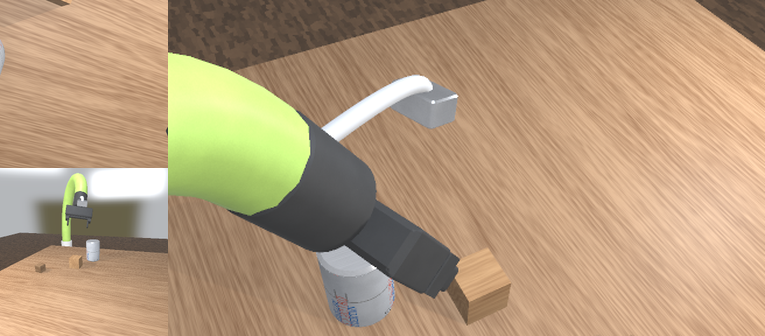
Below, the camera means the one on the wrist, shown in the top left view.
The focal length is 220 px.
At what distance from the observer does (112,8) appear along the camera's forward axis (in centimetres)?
29.6

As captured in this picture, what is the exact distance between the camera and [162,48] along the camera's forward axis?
332 millimetres

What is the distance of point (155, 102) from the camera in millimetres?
355

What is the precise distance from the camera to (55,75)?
29.9 cm

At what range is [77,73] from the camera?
1.009ft

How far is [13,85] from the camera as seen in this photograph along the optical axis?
28.7 cm

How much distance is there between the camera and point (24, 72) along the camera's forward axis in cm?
28.6

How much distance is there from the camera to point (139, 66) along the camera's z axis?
1.082 feet

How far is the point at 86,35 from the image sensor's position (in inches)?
11.65
